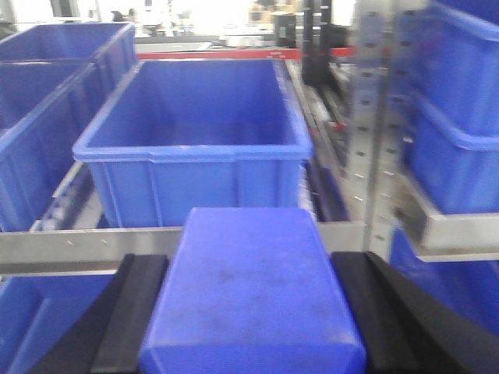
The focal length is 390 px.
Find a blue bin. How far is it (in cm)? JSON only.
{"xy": [195, 132], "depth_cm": 107.9}
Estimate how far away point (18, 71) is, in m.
0.974
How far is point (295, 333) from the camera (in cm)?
7.5
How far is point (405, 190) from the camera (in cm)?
74.2
